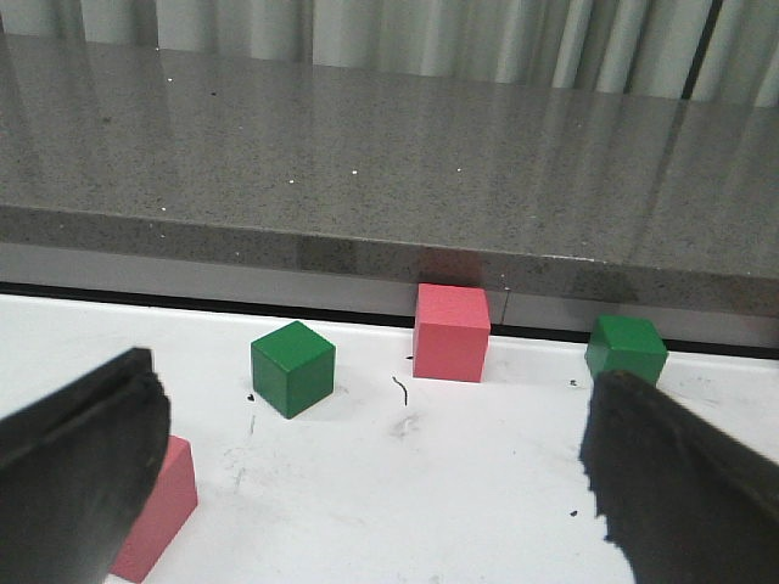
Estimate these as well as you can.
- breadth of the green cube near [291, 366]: 7 cm
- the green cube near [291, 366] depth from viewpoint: 45 cm
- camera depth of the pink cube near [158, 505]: 35 cm
